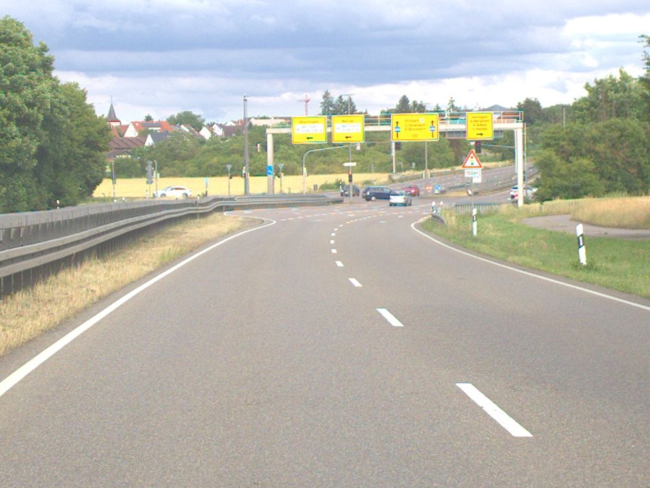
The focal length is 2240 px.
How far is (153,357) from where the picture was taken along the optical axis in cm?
2067

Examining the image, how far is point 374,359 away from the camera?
20.2 m

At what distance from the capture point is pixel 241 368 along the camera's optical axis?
1924 centimetres

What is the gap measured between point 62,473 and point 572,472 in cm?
279

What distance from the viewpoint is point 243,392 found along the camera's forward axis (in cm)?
1711

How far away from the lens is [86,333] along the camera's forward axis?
77.9ft

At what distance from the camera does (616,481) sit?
468 inches

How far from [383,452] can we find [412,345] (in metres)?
9.38

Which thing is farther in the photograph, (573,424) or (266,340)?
(266,340)

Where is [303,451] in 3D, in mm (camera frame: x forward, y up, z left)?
(13004, -1194, 125)

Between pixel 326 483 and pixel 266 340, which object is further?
pixel 266 340

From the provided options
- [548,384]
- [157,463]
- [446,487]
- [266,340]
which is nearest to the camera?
[446,487]

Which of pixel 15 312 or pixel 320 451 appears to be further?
pixel 15 312

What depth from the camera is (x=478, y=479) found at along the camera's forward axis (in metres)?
12.0

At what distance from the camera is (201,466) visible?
12.4 m

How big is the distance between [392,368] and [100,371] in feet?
8.25

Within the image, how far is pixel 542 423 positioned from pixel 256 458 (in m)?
2.78

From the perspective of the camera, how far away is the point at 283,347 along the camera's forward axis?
22.0 m

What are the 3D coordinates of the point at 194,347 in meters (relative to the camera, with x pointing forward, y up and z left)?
(21.90, -1.00, 1.28)

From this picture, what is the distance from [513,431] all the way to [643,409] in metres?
1.84

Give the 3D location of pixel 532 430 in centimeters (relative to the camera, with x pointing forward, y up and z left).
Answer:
(1444, -119, -133)

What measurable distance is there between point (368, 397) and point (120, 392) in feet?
6.19

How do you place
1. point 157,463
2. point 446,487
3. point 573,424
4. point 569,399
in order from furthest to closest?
point 569,399 → point 573,424 → point 157,463 → point 446,487
